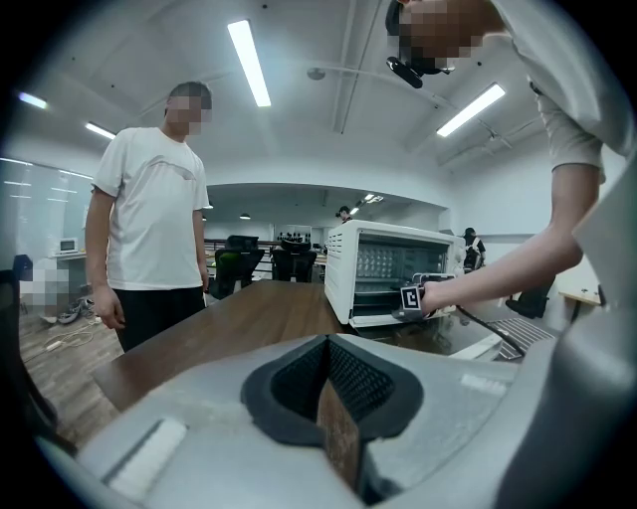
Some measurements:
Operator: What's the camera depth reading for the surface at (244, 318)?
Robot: 0.38 m
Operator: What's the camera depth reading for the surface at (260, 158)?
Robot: 2.56 m
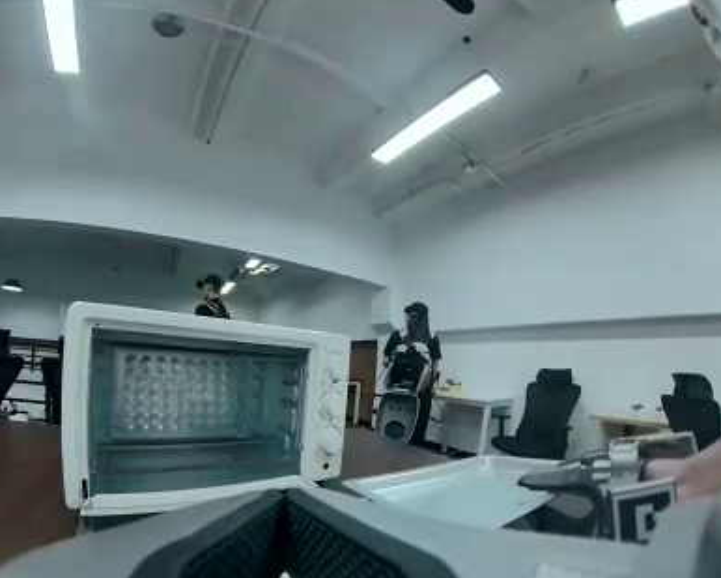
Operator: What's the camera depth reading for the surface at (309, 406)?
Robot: 0.41 m
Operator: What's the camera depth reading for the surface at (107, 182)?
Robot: 2.06 m
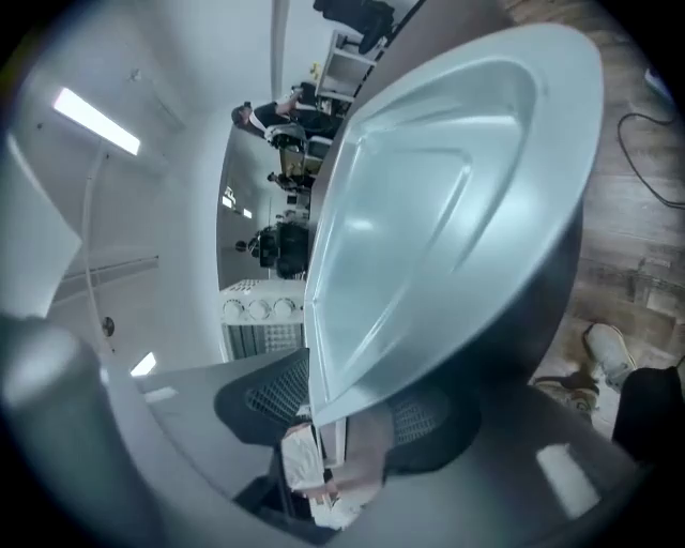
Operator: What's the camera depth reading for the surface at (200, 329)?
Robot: 2.33 m
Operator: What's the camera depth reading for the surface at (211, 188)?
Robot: 2.08 m
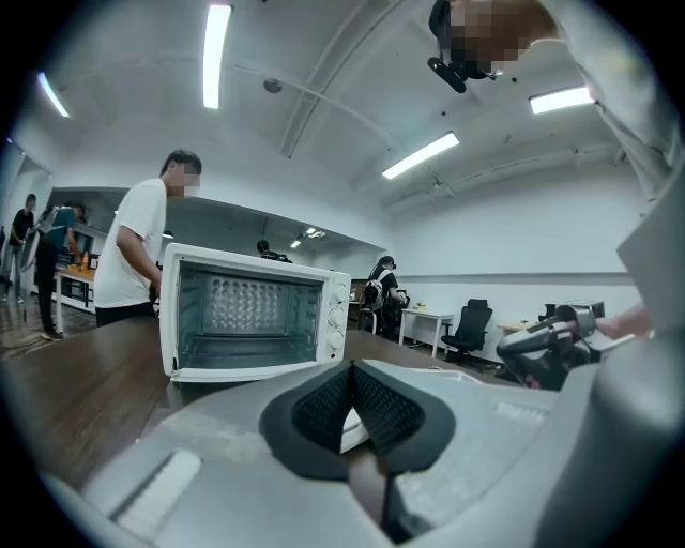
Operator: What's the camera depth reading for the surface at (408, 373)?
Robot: 0.08 m
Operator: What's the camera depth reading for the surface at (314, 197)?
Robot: 2.97 m
